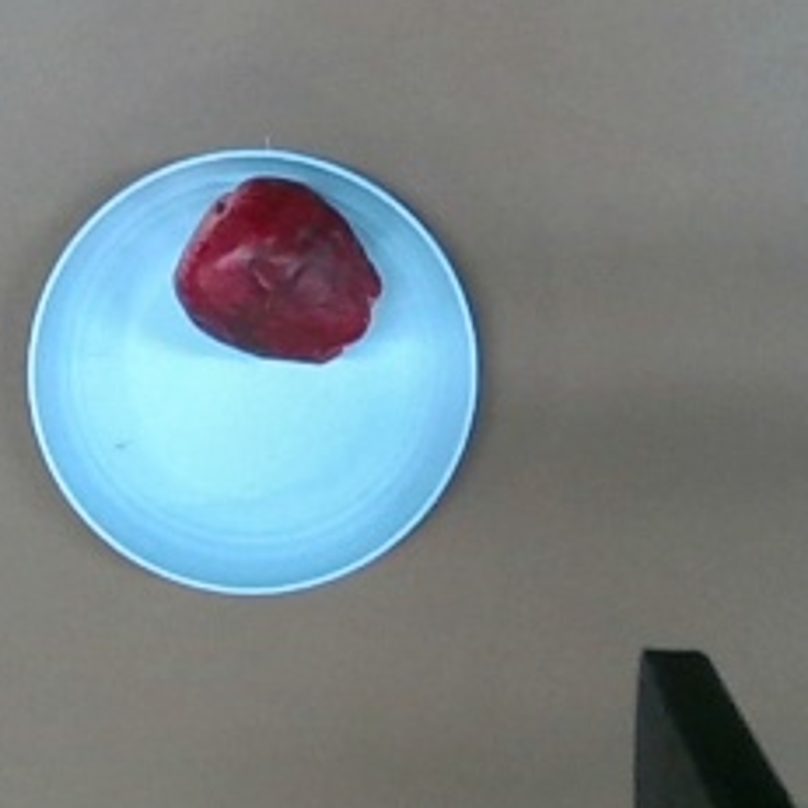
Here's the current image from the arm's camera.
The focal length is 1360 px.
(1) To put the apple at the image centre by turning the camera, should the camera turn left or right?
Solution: left
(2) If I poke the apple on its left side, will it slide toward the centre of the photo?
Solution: yes
